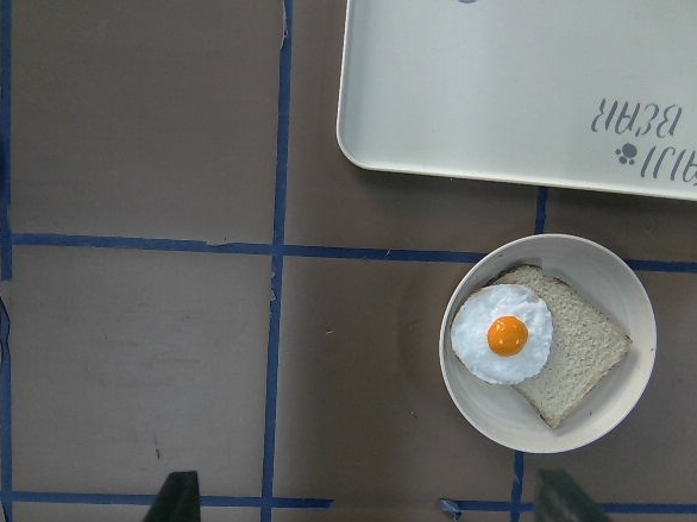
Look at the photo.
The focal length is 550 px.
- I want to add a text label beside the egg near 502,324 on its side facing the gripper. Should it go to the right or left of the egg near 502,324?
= left
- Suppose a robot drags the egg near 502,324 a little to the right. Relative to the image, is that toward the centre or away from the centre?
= away from the centre
